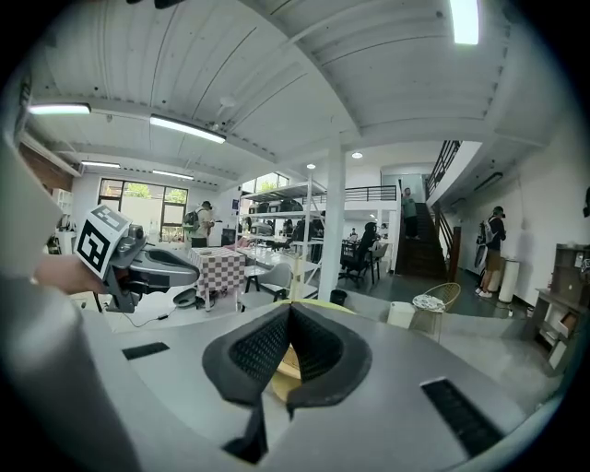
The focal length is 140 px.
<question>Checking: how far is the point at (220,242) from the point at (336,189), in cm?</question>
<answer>Around 522.7cm.</answer>
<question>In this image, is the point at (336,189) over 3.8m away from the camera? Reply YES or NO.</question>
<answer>NO.</answer>
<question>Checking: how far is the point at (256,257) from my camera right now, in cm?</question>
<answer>Around 250.8cm.</answer>
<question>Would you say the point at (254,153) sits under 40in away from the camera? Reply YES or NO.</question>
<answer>NO.</answer>
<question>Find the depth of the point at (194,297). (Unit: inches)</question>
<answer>Around 66.7in.</answer>
